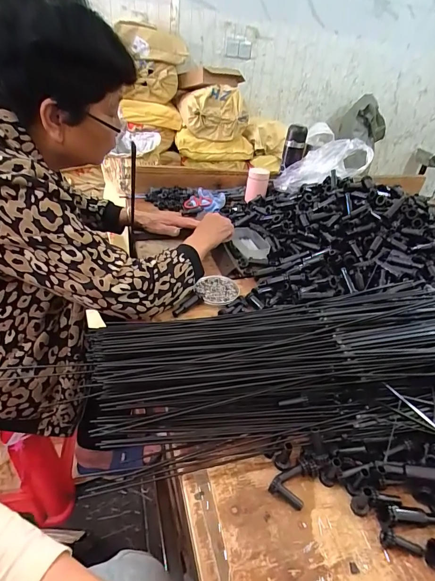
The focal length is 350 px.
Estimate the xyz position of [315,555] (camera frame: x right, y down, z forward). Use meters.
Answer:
(0.096, 0.258, 0.337)

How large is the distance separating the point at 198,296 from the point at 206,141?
1.657m

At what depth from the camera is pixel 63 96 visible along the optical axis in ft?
1.704

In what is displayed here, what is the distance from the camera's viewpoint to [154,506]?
3.378 ft

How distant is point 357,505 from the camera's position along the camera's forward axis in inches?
14.74

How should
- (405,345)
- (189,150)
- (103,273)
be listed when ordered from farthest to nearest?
(189,150) > (103,273) > (405,345)

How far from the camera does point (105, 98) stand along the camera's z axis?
1.829ft

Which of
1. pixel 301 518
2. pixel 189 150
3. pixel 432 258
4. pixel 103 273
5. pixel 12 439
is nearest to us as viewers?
pixel 301 518

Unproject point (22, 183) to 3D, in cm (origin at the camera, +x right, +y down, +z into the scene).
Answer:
(-26.8, -14.8, 47.7)

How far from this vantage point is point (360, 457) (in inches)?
16.29

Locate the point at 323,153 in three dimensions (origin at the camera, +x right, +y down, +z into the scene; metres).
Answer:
(0.307, -0.394, 0.999)

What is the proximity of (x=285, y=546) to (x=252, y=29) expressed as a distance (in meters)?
2.566

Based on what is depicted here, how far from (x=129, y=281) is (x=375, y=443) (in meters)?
0.409

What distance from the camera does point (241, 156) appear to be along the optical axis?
6.835ft

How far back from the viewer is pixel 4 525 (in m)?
0.322

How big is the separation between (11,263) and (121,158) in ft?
4.693

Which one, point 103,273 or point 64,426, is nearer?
point 103,273

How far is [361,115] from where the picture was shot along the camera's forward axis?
229.4 cm

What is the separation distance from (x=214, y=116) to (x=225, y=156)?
0.215m

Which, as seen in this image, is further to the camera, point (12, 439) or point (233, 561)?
point (12, 439)

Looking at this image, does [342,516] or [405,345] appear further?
[405,345]

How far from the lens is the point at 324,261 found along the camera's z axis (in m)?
0.727

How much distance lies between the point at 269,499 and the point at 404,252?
560 millimetres
